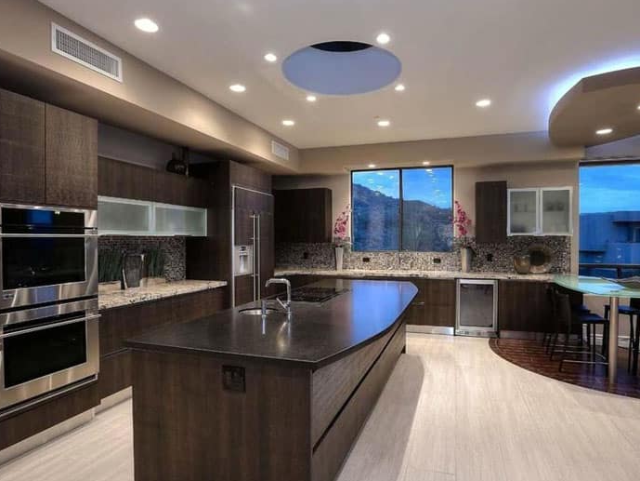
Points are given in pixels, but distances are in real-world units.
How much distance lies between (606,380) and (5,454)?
4.97 meters

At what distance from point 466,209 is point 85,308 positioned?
17.3 feet

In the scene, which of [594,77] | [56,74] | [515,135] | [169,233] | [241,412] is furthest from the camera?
[515,135]

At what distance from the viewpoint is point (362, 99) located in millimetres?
4148

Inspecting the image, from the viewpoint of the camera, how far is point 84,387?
9.87 ft

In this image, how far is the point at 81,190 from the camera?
3.01m

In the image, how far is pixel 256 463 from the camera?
179 centimetres

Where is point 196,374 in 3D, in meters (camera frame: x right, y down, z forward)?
(-0.60, 0.65, 1.90)

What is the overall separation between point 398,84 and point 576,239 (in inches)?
152

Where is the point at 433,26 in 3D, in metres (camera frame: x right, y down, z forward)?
(0.81, -1.51, 2.69)

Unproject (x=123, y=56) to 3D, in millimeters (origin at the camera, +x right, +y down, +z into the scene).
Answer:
(-1544, -1449, 3143)

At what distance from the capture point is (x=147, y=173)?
4040 millimetres

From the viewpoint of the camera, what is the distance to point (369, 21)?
2.66 m

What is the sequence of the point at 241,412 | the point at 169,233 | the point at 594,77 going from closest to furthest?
1. the point at 241,412
2. the point at 594,77
3. the point at 169,233

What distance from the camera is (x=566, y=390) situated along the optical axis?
11.3 ft

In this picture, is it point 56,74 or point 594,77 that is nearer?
point 56,74

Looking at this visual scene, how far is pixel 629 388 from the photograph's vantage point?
3446 millimetres

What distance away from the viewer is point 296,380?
5.65 feet

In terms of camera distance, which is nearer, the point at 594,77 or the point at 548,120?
the point at 594,77

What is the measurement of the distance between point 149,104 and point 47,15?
0.90m

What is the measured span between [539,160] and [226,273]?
183 inches

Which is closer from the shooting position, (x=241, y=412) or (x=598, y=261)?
(x=241, y=412)

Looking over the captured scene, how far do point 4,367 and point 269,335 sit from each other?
5.73ft
